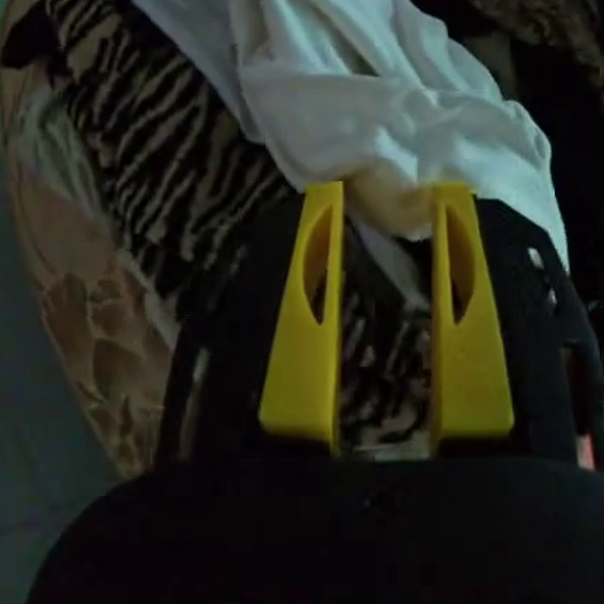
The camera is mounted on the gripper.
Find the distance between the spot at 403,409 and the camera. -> 15.1 inches
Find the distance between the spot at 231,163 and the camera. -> 13.3 inches
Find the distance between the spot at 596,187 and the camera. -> 22.1 inches
